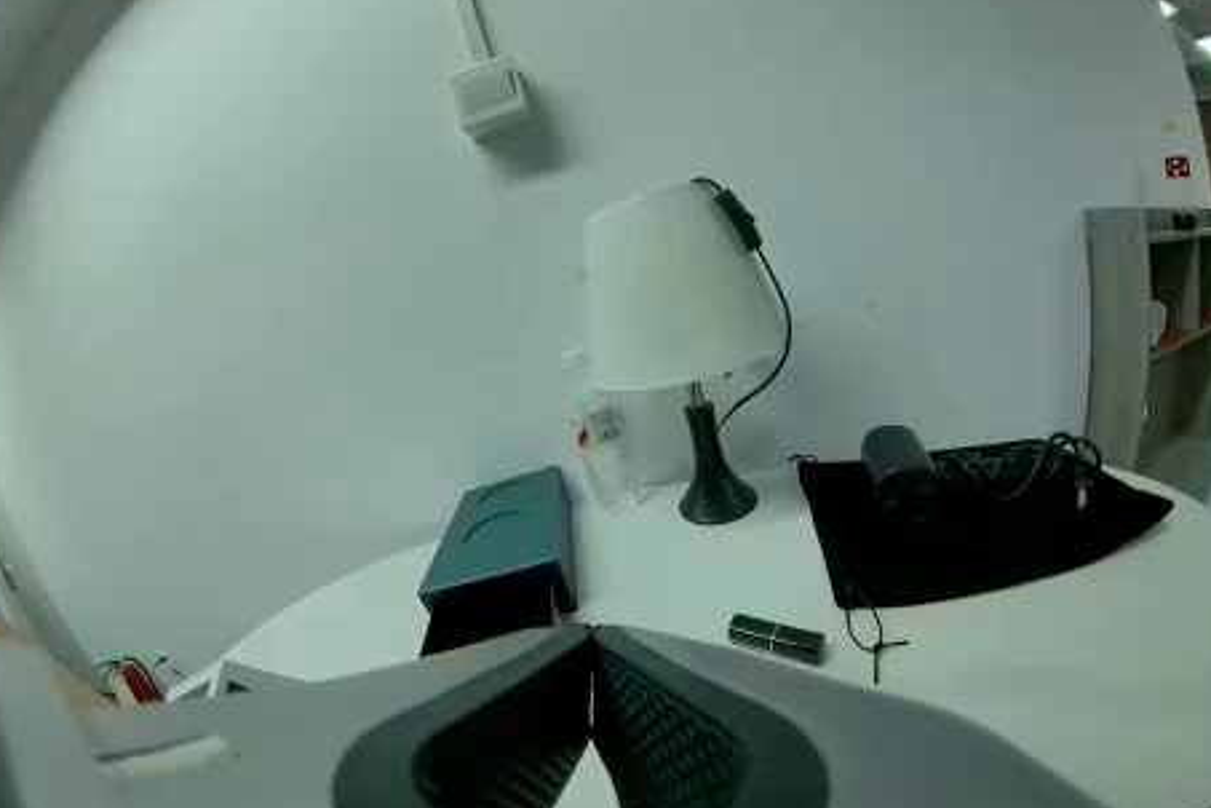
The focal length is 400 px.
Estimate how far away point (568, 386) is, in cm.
55.9
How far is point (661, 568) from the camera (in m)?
0.419
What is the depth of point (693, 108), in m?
0.439
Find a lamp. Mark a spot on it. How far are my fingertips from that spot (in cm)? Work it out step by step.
Where the fingertips would meet: pixel (574, 617), depth: about 10.7 cm
Lamp: pixel (677, 290), depth: about 33.1 cm
Forward = object depth - fingertip depth = 33.1 - 10.7 = 22.4 cm
Right of the fingertips: about 7.4 cm
Down from the fingertips: about -17.0 cm
Straight-line distance = sqrt(forward^2 + right^2 + down^2) = sqrt(22.4^2 + 7.4^2 + (-17.0)^2) = 29.1 cm
